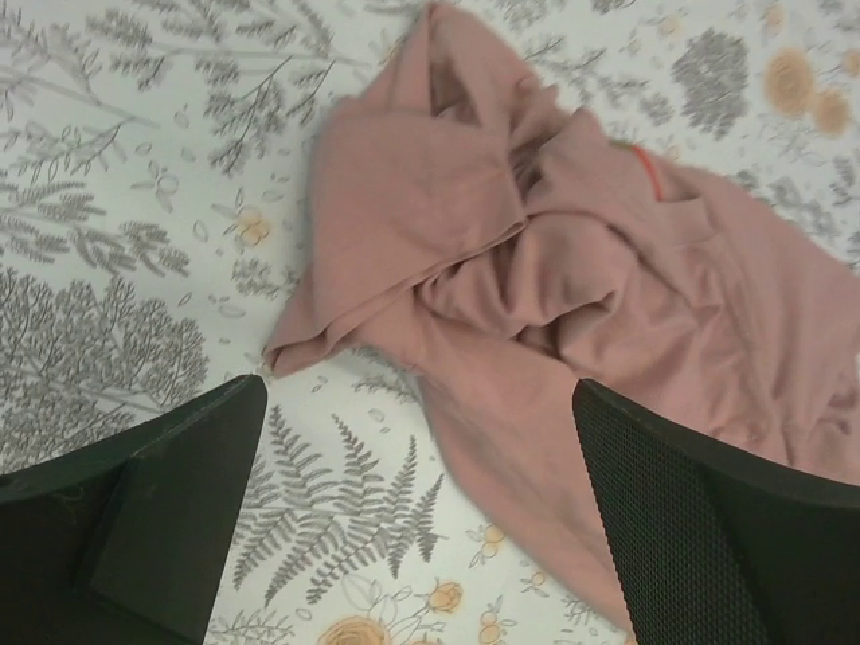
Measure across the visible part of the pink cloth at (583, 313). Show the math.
Real size ~ 22.0 cm
Edges: (458, 483), (691, 168)
Size in the image = sqrt((691 - 458)**2 + (483 - 168)**2) = 392 px
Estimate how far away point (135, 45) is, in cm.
22.4
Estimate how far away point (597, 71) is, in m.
0.289
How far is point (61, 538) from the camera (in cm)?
6.8
